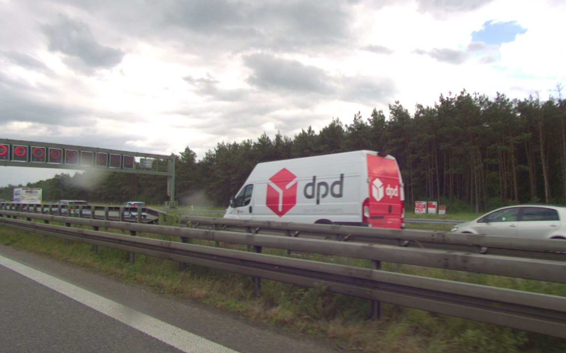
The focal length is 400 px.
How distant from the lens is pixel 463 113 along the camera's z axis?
48005 mm

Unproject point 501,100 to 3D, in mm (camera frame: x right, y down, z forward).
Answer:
(25331, -8575, 45188)

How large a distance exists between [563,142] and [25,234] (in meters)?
52.0

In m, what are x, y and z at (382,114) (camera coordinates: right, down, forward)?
(13.26, -7.98, 52.49)

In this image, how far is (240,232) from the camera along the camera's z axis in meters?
10.1

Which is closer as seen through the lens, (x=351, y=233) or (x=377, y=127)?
(x=351, y=233)

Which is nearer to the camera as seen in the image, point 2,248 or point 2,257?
point 2,257

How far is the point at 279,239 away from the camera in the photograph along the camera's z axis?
9.18m

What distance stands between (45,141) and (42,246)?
154 ft

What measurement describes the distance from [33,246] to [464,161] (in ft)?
36.6

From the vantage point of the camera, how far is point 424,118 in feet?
157

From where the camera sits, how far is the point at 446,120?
47242 mm

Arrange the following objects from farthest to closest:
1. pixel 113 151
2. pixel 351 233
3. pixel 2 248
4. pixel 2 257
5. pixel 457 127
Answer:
pixel 113 151
pixel 457 127
pixel 2 248
pixel 2 257
pixel 351 233

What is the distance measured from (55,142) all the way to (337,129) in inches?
1484

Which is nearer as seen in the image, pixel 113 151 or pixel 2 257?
pixel 2 257

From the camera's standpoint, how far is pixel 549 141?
46013mm

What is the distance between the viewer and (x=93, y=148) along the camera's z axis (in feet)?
181

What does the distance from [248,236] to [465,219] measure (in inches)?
192

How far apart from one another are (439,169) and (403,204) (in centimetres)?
110

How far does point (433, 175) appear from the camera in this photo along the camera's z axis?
28.2 feet

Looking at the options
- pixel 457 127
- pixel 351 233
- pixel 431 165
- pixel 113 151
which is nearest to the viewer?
pixel 351 233

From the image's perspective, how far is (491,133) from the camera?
43555 mm

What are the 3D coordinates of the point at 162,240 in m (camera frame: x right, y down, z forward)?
(-3.19, 1.66, 10.76)
